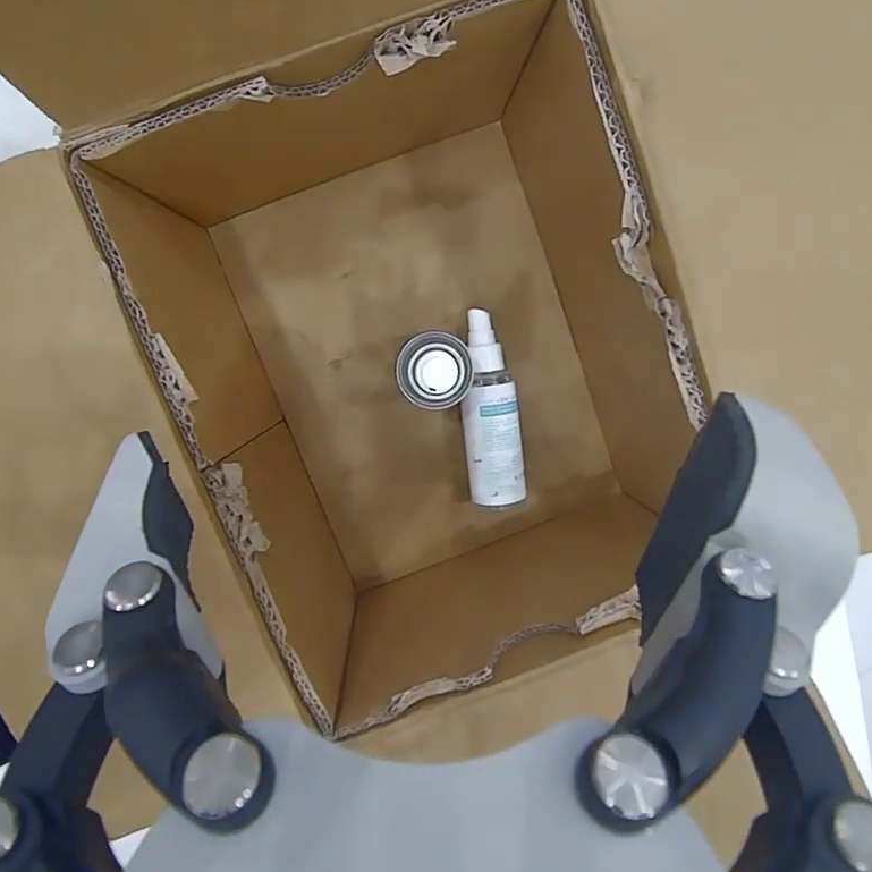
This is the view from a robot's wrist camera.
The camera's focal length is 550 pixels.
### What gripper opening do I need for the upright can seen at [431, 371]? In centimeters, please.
4.9 centimeters

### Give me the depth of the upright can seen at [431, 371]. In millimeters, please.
360 millimeters

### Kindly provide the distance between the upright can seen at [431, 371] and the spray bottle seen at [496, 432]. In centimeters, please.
5.8 centimeters

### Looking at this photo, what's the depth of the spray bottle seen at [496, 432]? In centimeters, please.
36.3 centimeters

